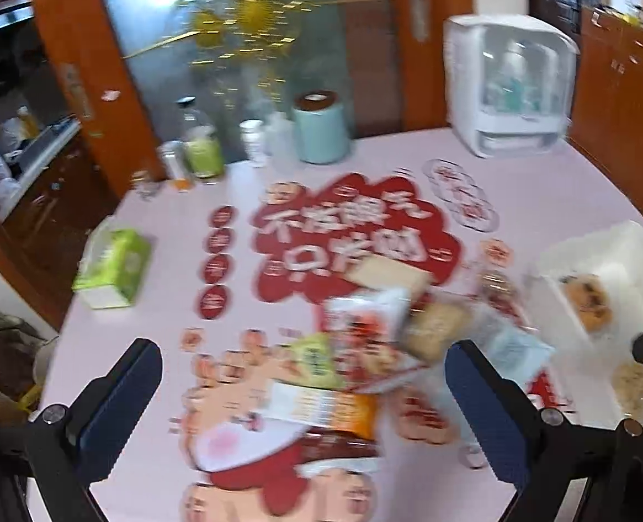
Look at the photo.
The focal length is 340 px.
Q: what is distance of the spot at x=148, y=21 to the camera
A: 511 mm
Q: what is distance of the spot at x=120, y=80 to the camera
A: 572 mm
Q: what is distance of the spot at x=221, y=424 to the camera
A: 357 mm
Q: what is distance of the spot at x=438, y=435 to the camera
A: 319 mm
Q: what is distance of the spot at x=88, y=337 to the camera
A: 460 mm
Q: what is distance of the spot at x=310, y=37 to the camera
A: 607 mm
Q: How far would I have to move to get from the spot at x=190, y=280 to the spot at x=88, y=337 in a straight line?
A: 212 mm
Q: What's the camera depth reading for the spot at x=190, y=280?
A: 521 mm
